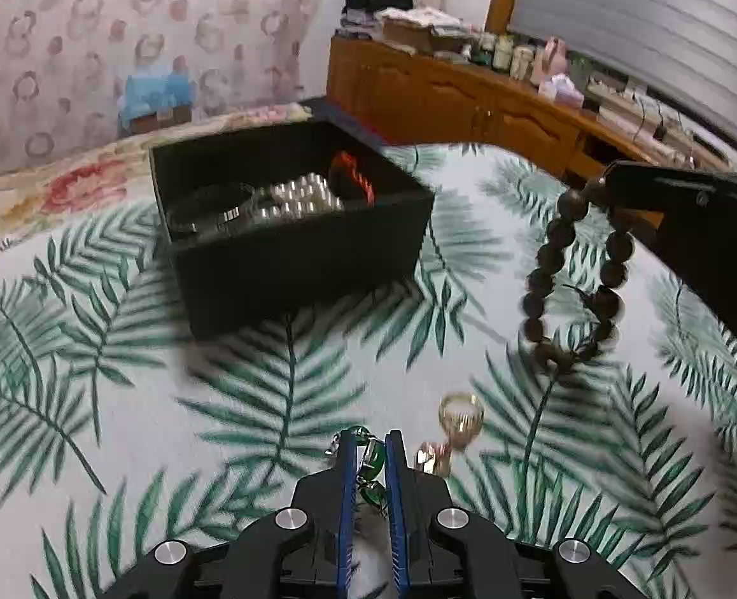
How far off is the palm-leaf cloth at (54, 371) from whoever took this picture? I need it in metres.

0.148 m

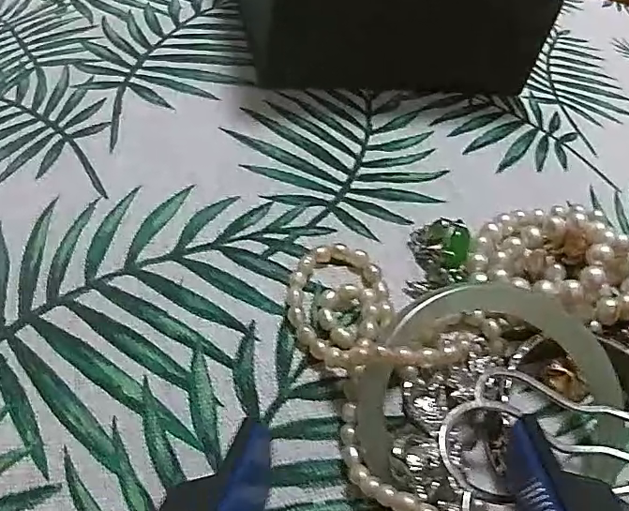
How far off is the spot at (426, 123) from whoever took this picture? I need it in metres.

0.230 m

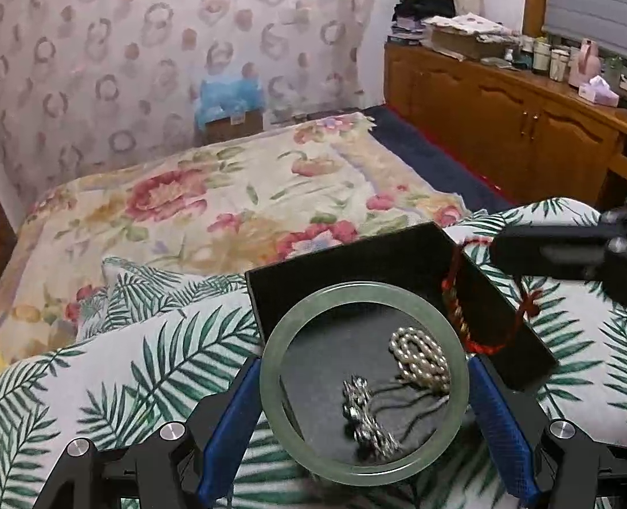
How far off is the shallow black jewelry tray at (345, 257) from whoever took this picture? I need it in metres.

0.216 m

